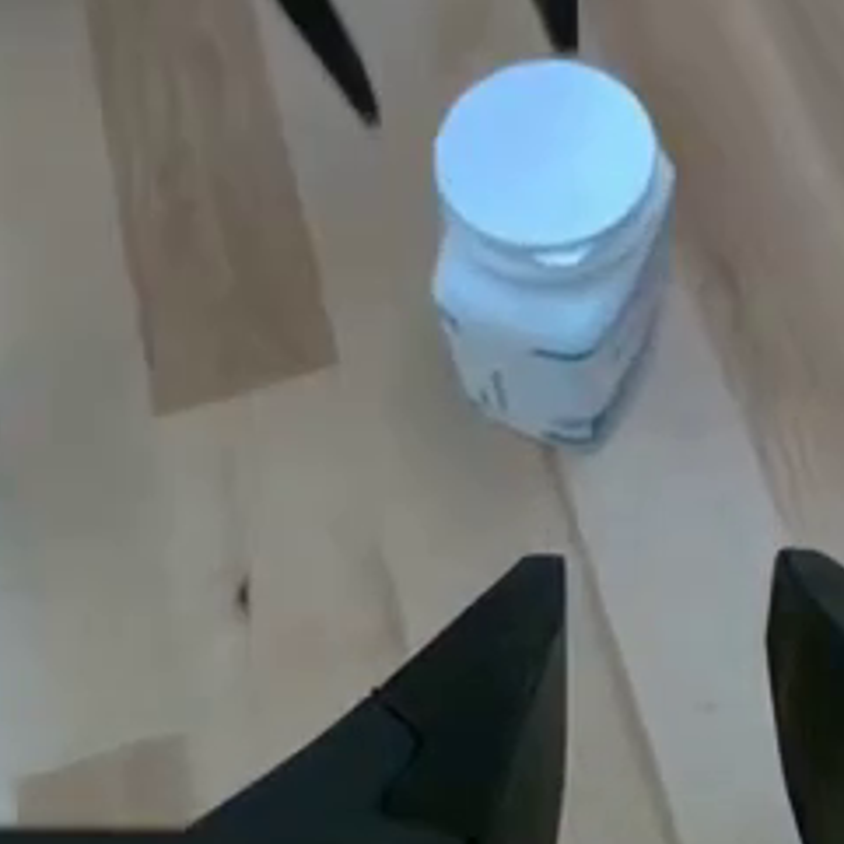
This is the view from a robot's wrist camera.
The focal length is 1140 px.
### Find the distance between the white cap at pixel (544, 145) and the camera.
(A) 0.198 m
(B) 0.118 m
(A)

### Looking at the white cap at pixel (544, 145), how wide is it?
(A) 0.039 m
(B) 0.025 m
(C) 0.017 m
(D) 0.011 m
(A)

